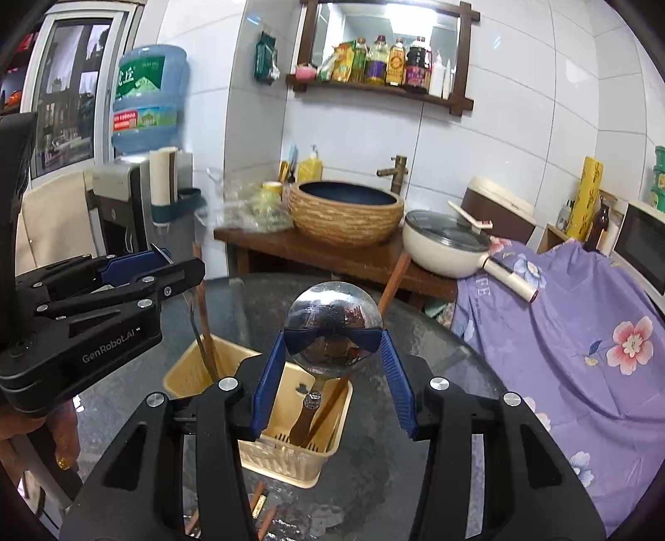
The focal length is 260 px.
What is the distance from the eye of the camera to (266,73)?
68.6cm

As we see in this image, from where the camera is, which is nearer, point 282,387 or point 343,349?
point 343,349

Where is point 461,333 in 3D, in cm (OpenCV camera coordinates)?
(36.6, 18.2, 64.1)

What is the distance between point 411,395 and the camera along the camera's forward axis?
2.92 inches

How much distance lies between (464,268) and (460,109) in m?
0.634

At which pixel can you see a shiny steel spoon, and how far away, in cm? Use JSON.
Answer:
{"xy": [333, 310], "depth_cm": 11.8}

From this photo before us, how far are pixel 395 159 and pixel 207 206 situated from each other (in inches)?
28.27

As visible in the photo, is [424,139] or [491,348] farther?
[424,139]

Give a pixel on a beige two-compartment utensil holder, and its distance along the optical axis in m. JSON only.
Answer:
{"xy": [287, 462], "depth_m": 0.166}

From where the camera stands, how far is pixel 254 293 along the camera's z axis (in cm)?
53.5

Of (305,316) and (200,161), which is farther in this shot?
(200,161)

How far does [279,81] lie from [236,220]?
634 mm

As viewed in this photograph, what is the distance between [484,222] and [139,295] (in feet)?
2.674

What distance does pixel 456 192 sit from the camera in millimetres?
947

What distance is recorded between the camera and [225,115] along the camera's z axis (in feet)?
2.203

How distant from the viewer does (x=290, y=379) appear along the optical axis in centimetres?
20.8

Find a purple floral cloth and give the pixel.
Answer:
[582,333]

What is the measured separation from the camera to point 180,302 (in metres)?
0.465

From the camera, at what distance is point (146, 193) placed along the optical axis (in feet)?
2.016

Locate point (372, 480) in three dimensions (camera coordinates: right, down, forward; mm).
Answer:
(49, 257, 230)
